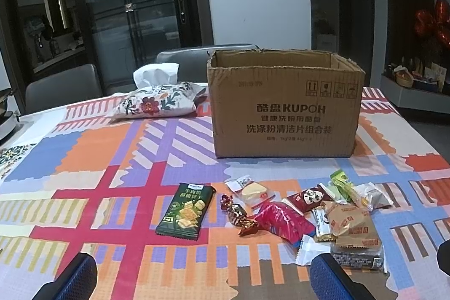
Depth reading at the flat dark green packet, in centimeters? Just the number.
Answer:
32.2
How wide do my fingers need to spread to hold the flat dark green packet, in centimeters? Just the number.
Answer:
5.0
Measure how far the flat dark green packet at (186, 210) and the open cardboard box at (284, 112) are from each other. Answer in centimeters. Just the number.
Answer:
19.8
